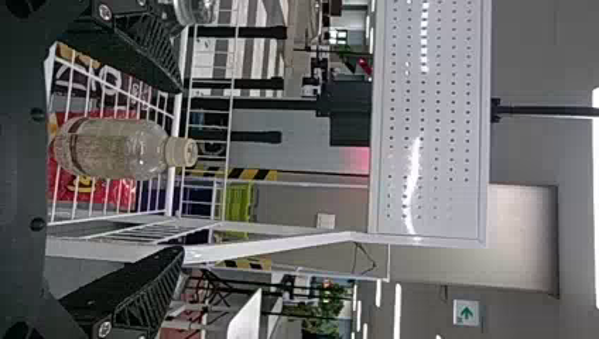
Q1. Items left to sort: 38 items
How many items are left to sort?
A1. 38 items.

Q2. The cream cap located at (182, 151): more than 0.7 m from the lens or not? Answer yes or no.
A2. No.

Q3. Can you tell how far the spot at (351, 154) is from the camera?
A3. 2.21 m.

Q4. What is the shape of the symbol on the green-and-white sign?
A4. An arrow.

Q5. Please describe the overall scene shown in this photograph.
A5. The photograph shows an indoor space that appears turned on its side, with a plastic bottle resting against a white wire rack between dark gripper fingers. A large white perforated panel stands beyond it, along with black fittings and yellow-and-black striped edging. A green sign and bright ceiling lights are visible in the background.

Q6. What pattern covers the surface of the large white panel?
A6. The panel is covered with a regular grid of small dark holes.

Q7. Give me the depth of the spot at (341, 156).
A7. 2.21 m.

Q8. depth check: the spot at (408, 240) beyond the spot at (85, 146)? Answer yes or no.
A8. Yes.

